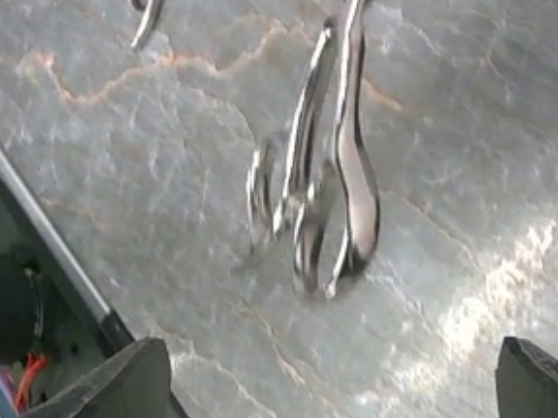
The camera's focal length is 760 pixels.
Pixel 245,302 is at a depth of 35.2 cm.
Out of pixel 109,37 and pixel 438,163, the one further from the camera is pixel 109,37.
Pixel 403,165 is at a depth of 30.3 cm.
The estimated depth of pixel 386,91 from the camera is 30.9 cm.
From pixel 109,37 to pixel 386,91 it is 17.6 cm.
